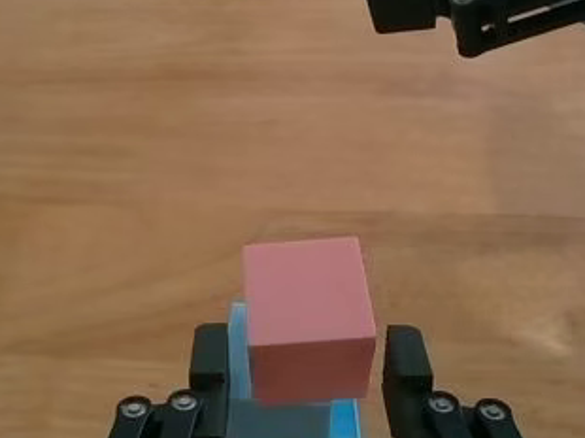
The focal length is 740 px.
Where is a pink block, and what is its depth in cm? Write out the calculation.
Pixel: (304, 287)
Opposite edges: (304, 242), (316, 400)
Span in the image = √((316 − 304)² + (400 − 242)²) = 158 px
Real span ≈ 4.0 cm
Distance = focal length × real span / span in the image = 740 × 4.0 / 158 = 18.7 cm
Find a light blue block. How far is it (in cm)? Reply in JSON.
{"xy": [300, 425], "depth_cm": 20.3}
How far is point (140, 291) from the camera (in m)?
0.292
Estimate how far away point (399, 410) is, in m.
0.156
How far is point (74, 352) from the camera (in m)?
0.274
